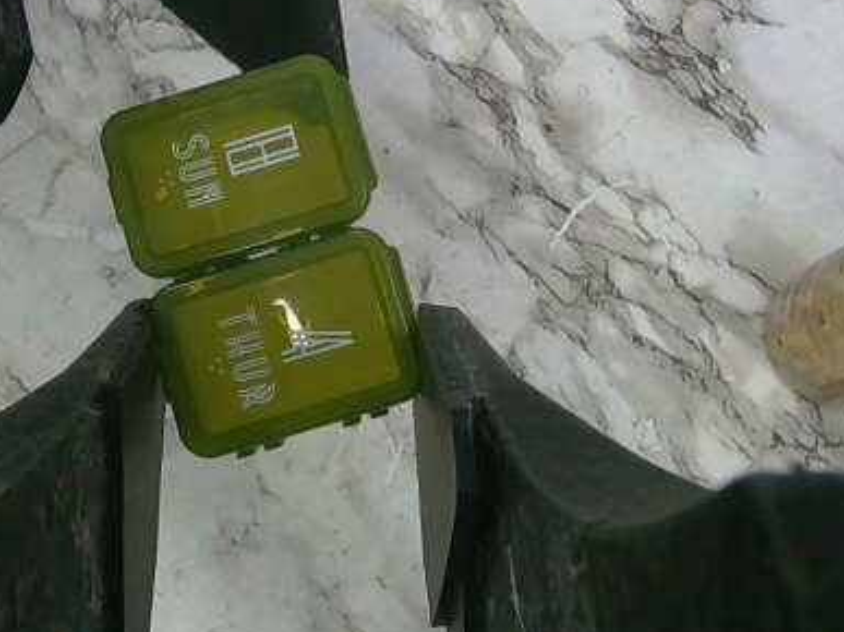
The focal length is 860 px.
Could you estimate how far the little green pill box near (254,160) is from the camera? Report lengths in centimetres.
13.7

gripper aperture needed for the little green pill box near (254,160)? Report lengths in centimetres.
2.7

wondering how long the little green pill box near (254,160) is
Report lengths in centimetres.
4.1

